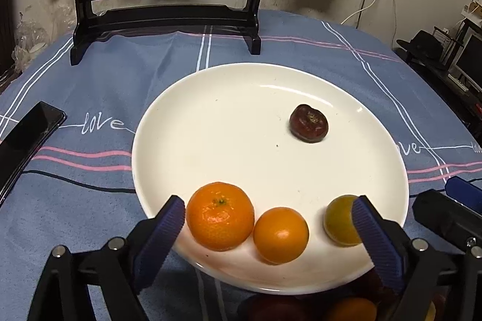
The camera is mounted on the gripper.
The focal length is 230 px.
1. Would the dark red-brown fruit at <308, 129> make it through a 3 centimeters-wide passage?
no
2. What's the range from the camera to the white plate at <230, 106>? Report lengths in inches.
roughly 9.9 inches
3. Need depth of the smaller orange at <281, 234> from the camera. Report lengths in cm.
roughly 12.9 centimeters
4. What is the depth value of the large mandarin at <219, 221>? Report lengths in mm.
roughly 125 millimeters
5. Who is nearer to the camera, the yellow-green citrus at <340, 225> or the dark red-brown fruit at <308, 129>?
the yellow-green citrus
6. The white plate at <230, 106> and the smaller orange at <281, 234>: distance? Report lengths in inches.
roughly 6.3 inches
